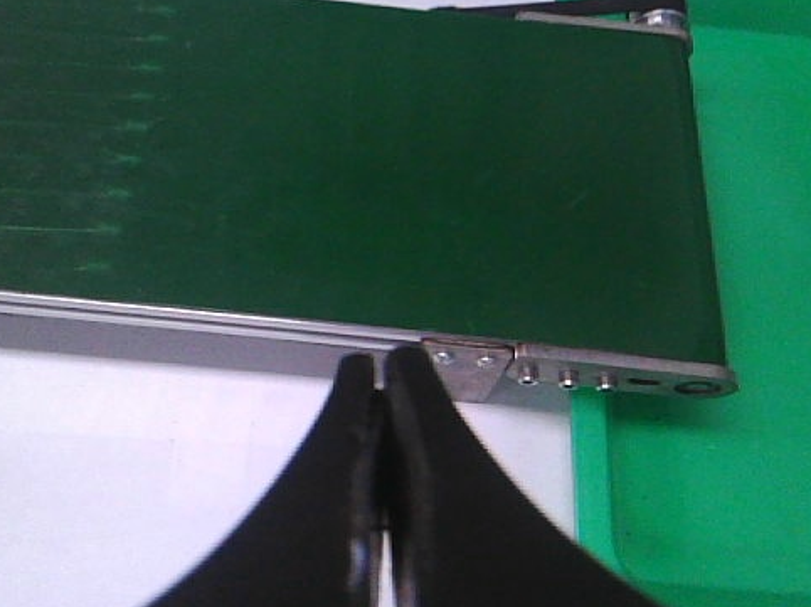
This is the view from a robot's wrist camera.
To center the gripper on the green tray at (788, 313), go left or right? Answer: right
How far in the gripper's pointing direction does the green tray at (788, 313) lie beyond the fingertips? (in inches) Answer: 9.6 inches
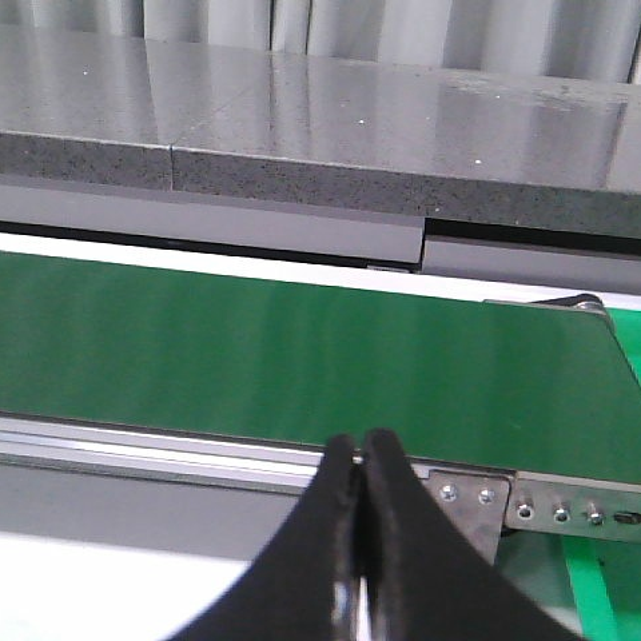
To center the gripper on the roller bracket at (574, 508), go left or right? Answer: right
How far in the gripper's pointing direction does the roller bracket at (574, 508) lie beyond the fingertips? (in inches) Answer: 5.0 inches
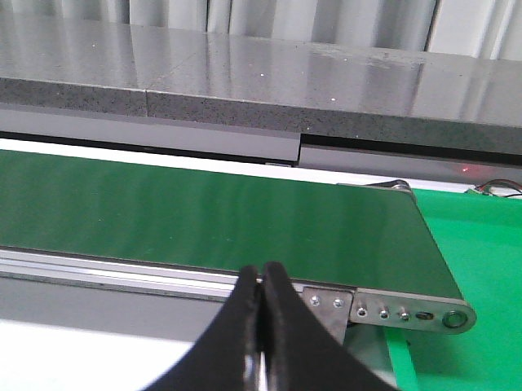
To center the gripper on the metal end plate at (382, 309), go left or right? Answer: right
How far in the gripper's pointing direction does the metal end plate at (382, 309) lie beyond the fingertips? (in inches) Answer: 5.0 inches
